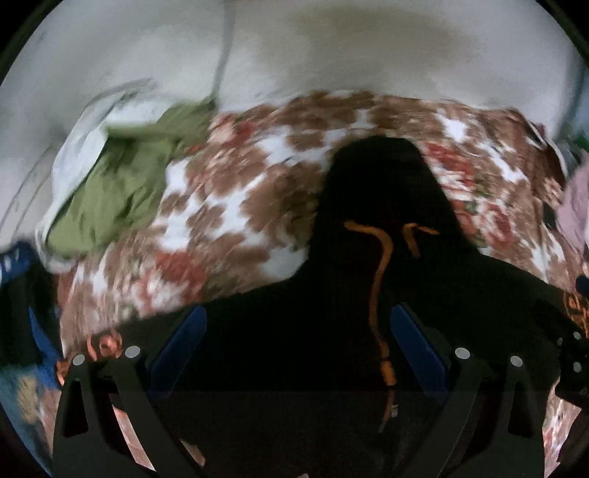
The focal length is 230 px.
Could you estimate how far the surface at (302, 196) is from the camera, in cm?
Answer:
Around 43.0 centimetres.
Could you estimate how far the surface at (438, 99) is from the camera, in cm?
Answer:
Around 43.9 centimetres.
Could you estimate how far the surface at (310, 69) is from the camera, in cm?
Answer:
Around 45.0 centimetres.
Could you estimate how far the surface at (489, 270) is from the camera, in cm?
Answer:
Around 28.8 centimetres.
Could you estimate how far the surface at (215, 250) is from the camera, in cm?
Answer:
Around 37.8 centimetres.
